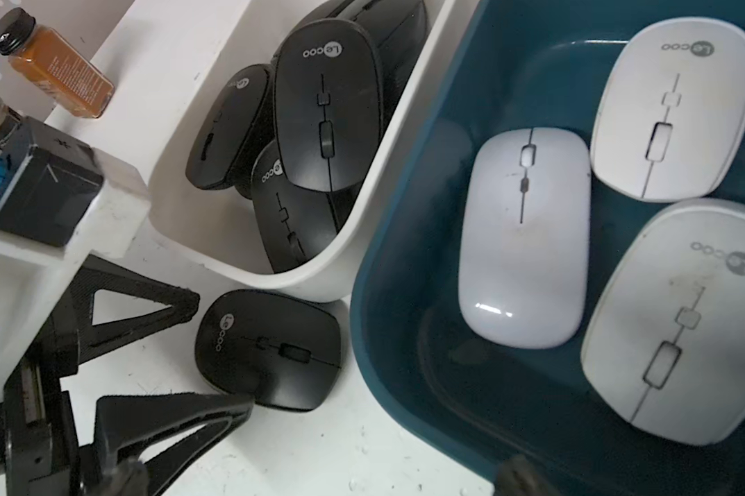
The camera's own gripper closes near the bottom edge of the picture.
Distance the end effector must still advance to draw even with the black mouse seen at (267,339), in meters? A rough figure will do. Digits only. 0.14
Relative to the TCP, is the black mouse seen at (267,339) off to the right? no
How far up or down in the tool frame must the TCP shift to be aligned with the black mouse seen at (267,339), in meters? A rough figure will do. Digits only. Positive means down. 0.08
